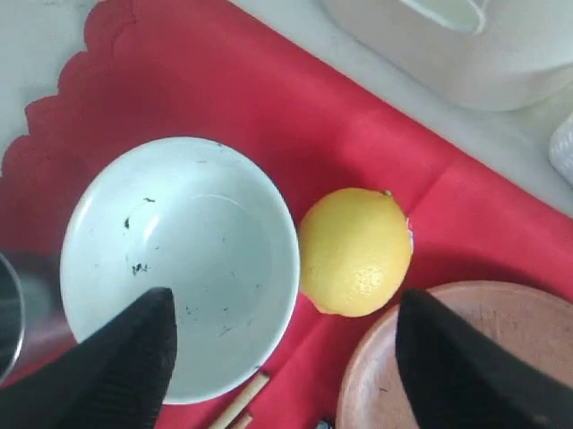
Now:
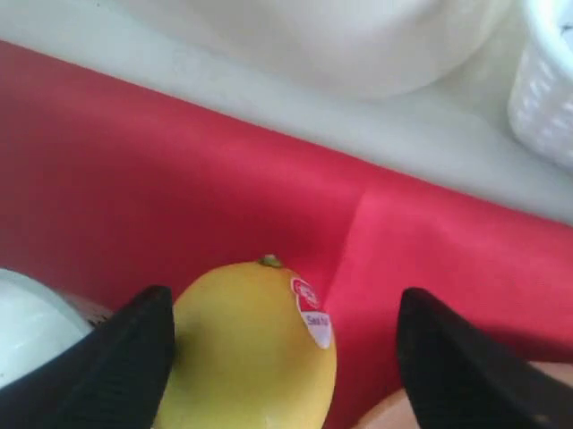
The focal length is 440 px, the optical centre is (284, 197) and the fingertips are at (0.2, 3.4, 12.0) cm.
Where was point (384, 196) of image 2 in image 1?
[463, 171]
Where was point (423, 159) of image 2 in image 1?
[490, 157]
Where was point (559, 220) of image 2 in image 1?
[570, 217]
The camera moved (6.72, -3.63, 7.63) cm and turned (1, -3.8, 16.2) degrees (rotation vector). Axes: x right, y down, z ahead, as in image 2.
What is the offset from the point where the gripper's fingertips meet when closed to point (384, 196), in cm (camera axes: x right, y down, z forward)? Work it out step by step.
Same point in image 1: (463, 171)
Lens distortion: small
Without the rotation = (463, 171) rotated by (-1, 3.8, -16.2) degrees = (483, 124)
Shift in x = 483 - 384 = 99 px
Pixels from centre = 483 - 284 = 199 px
Depth = (focal length · move right - pixels from centre · move ahead) / shift = (440 · 6.72 - 199 · 7.63) / 99 = (2956.8 - 1518.37) / 99 = 1438.43 / 99 = 14.5 cm
Right of the camera = (x - centre x) · depth / focal length = (384 - 284) · 14.5 / 440 = 3.3 cm
Down from the camera = (y - centre y) · depth / focal length = (196 - 197) · 14.5 / 440 = 0.0 cm
Offset = (right, down, depth) - fingertips = (3.3, 0.0, 14.5) - (0.2, 3.4, 12.0) = (3.1, -3.4, 2.5) cm
Between the fingers? no
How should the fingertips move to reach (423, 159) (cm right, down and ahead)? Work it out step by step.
Same point in image 1: (490, 157)
Lens distortion: small
Without the rotation = (490, 157) rotated by (-1, 3.8, -16.2) degrees = (507, 102)
Shift in x = 507 - 423 = 84 px
Pixels from centre = 507 - 284 = 223 px
Depth = (focal length · move right - pixels from centre · move ahead) / shift = (440 · 6.72 - 223 · 7.63) / 84 = (2956.8 - 1701.49) / 84 = 1255.31 / 84 = 14.9 cm
Right of the camera = (x - centre x) · depth / focal length = (423 - 284) · 14.9 / 440 = 4.7 cm
Down from the camera = (y - centre y) · depth / focal length = (159 - 197) · 14.9 / 440 = -1.3 cm
Offset = (right, down, depth) - fingertips = (4.7, -1.3, 14.9) - (0.2, 3.4, 12.0) = (4.5, -4.7, 2.9) cm
Between the fingers? no
